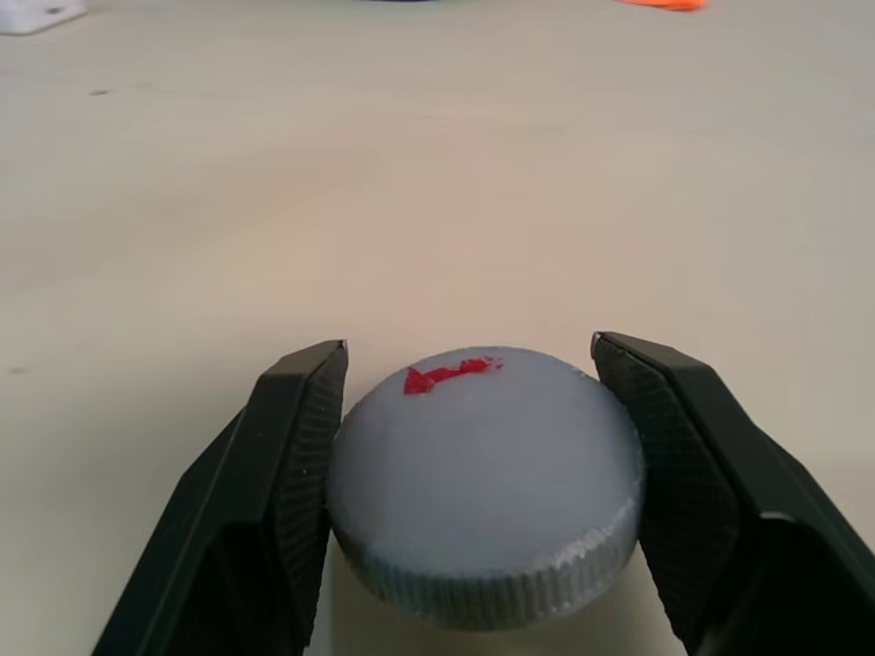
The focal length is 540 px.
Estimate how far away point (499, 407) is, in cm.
7.9
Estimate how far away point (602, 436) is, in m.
0.076
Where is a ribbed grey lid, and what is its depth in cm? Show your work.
Pixel: (487, 470)
Edge pixels: (328, 488), (643, 488)
Size in pixels = 643 - 328 = 315 px
Real size ~ 4.3 cm
Distance from the camera = focal length * real size / size in pixels = 540 * 4.3 / 315 = 7.4 cm
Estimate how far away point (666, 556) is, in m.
0.071
